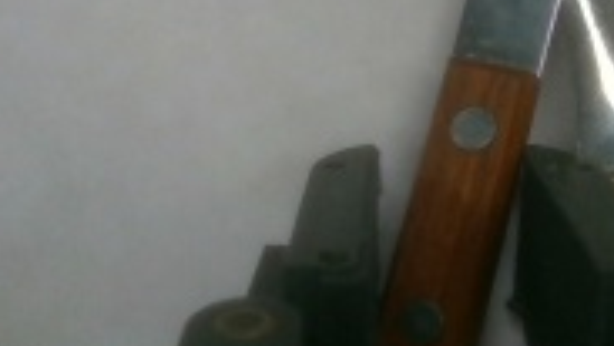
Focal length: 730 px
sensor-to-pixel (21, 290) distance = 0.120 metres.
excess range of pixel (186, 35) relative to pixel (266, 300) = 0.048 metres.
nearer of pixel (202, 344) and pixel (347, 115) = Pixel (202, 344).
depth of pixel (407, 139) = 0.112 metres.
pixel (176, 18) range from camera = 0.119 metres.
